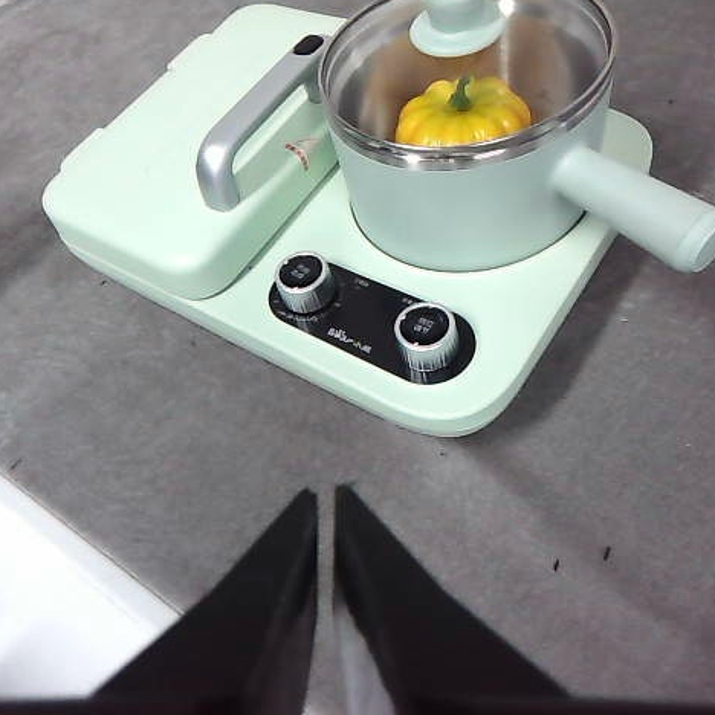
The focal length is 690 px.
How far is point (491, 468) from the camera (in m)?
0.391
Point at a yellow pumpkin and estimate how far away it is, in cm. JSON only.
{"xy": [465, 110], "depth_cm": 40.6}
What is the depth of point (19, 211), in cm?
62.4
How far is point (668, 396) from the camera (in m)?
0.391
